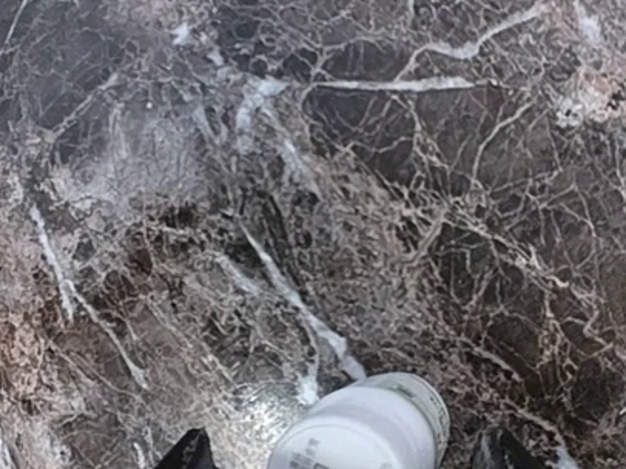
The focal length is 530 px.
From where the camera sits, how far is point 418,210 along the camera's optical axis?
13.7cm

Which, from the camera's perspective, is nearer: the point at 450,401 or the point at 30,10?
the point at 450,401

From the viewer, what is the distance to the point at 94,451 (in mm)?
156

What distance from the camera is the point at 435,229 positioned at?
0.135 metres

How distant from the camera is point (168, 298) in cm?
15.6

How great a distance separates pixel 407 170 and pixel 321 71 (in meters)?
0.041

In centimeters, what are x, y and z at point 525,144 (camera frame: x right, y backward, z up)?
(5.6, -13.0, 2.3)

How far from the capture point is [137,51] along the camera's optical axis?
17.7 cm

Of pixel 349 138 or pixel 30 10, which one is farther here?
pixel 30 10

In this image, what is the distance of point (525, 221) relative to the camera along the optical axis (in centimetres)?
12.7

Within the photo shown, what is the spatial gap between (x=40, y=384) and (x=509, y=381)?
0.153 meters

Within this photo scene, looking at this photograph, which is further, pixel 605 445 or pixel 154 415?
pixel 154 415

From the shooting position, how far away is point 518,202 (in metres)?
0.129

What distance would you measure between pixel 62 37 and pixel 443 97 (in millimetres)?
157

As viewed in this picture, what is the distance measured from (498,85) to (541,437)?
94mm

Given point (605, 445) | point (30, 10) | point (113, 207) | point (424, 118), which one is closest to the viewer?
point (605, 445)

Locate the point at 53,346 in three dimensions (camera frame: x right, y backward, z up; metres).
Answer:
(-0.091, -0.168, -0.040)

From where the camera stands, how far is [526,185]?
0.129m

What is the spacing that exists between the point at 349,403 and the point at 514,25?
0.367ft

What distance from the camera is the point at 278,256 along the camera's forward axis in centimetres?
14.7

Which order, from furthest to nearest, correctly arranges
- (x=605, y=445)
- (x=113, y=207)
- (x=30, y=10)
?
1. (x=30, y=10)
2. (x=113, y=207)
3. (x=605, y=445)

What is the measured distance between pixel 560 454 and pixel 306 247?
0.286ft

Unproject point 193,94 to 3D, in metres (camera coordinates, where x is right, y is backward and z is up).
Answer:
(-0.039, -0.165, 0.045)
